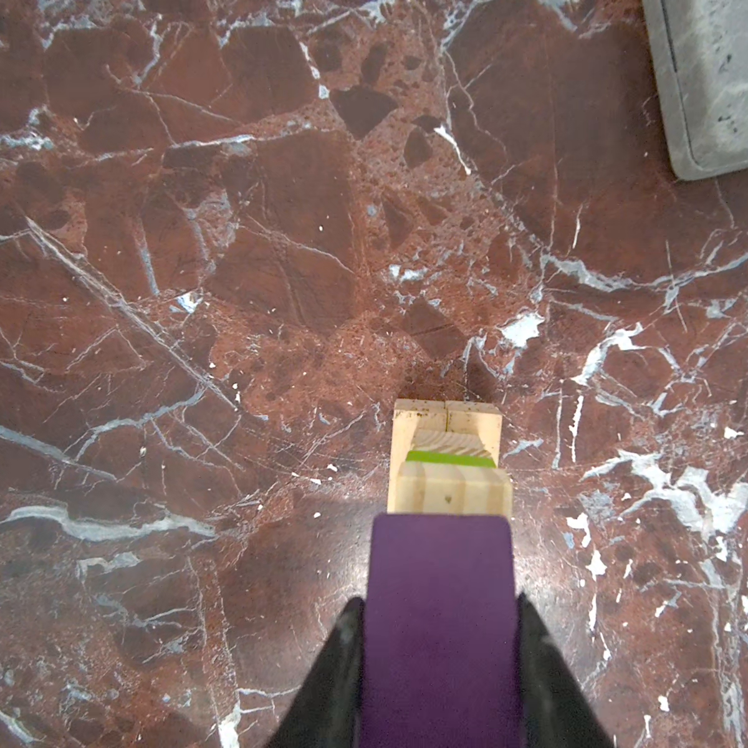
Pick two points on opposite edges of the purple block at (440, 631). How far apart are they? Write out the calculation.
Physical span ≈ 2.9 cm
Edges: (363, 631), (517, 631)
Span in pixels = 517 - 363 = 154 px
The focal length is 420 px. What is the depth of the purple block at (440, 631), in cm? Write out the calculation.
Depth = focal length * physical span / span in pixels = 420 * 2.9 / 154 = 7.9 cm
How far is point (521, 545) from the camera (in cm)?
22.5
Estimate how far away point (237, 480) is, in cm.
22.7
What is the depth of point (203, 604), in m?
0.232
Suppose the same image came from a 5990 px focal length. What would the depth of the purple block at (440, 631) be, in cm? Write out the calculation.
Depth = focal length * physical span / span in pixels = 5990 * 2.9 / 154 = 112.8 cm
